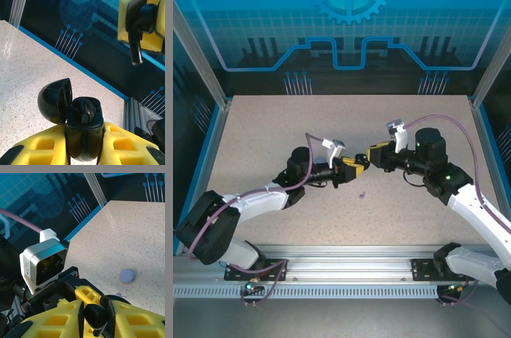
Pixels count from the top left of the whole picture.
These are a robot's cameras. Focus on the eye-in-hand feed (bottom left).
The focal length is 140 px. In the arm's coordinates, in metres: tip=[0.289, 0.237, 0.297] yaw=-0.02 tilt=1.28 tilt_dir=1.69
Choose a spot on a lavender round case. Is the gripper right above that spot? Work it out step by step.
Lavender round case: at (127, 275)
Where the gripper would land: (96, 306)
Error right in the picture ≈ -0.017 m, after correcting for the viewing angle (in raw pixels, the point is right of the landing spot)
Error up in the picture ≈ 0.213 m
Picture right, in the arm's axes = (cos(yaw), sin(yaw)) = (cos(-0.02), sin(-0.02)) = (1.000, -0.020)
Picture up, in the arm's axes = (-sin(yaw), cos(yaw)) = (0.020, 1.000)
Move = error right × picture right + error up × picture up = -0.017 × (1.000, -0.020) + 0.213 × (0.020, 1.000) = (-0.013, 0.213) m
Target = tip + move = (0.289, 0.237) + (-0.013, 0.213) = (0.276, 0.450) m
Length of the move = √((-0.013)² + 0.213²) = 0.213 m
Lined up (within 0.02 m)? 0.213 ≥ 0.02, so no
